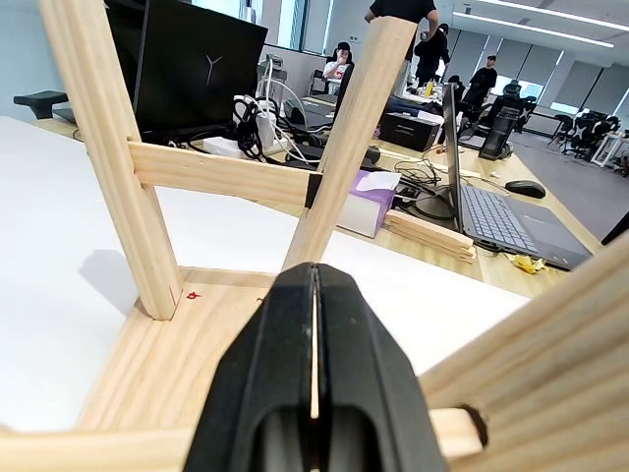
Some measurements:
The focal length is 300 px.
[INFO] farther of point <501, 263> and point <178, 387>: point <501, 263>
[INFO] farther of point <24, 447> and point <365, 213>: point <365, 213>
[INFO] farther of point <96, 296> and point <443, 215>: point <443, 215>
